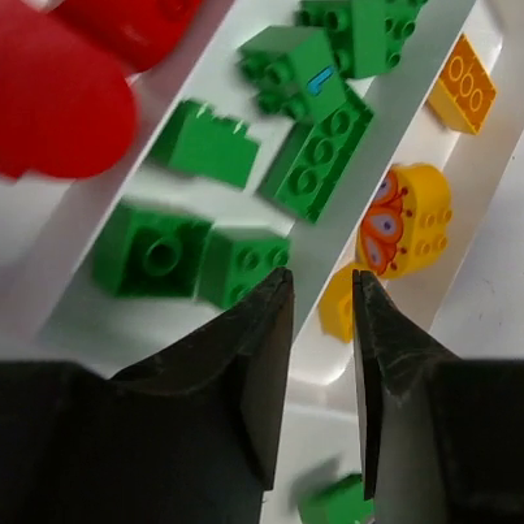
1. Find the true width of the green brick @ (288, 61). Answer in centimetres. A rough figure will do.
3 centimetres
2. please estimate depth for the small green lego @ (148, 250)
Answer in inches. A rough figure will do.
7 inches
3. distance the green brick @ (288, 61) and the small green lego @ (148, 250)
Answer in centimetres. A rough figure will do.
8 centimetres
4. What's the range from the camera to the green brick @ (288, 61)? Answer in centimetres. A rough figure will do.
19 centimetres
